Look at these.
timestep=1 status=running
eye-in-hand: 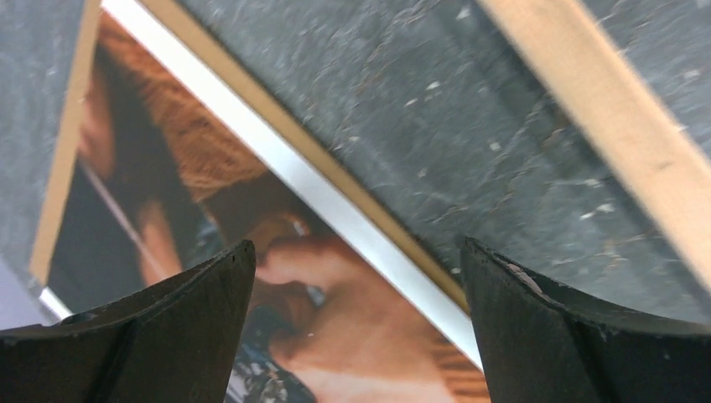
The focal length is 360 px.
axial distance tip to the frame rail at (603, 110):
1.7 cm.
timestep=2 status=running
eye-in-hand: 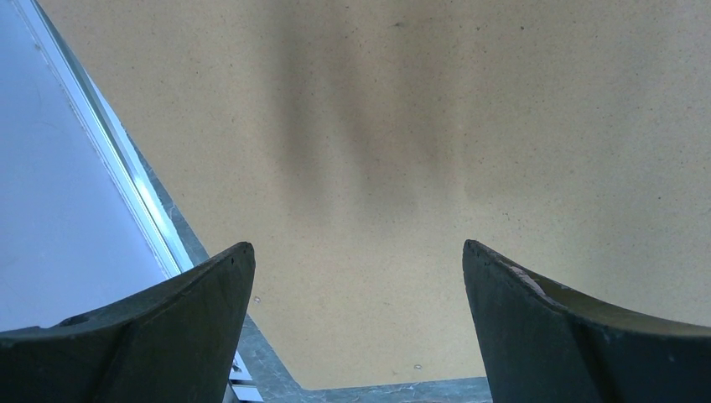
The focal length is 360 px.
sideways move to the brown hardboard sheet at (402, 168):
Right 2.2 cm.
